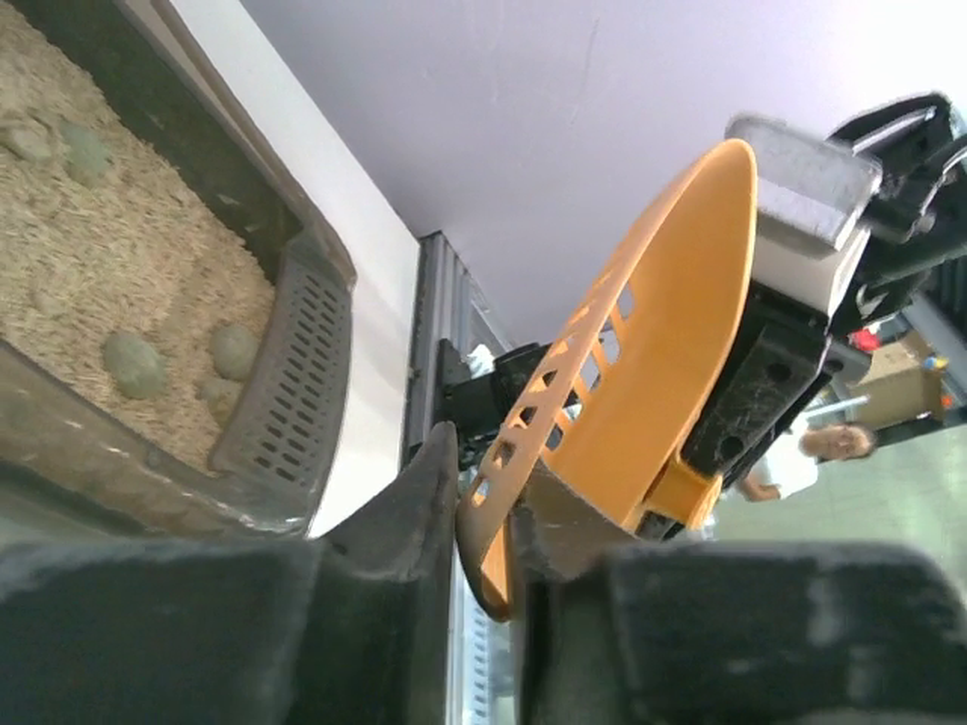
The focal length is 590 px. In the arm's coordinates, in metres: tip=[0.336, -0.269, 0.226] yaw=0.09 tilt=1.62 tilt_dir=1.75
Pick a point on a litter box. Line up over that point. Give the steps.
Litter box: pixel (269, 459)
Spot straight below the gripper: (12, 607)
Error right in the image ≈ 0.052 m
Error up in the image ≈ 0.082 m
Image right, in the arm's axes = (cos(yaw), sin(yaw)) = (cos(0.09), sin(0.09)) = (0.996, 0.090)
Image up, in the arm's axes = (-sin(yaw), cos(yaw)) = (-0.090, 0.996)
Move = error right · image right + error up · image up = 0.052 · (0.996, 0.090) + 0.082 · (-0.090, 0.996) = (0.044, 0.086) m
Goal = tip + move = (0.336, -0.269) + (0.044, 0.086) = (0.380, -0.183) m
Length of the move = √(0.044² + 0.086²) = 0.097 m
Lined up already (within 0.02 m)? 0.097 ≥ 0.02, so no
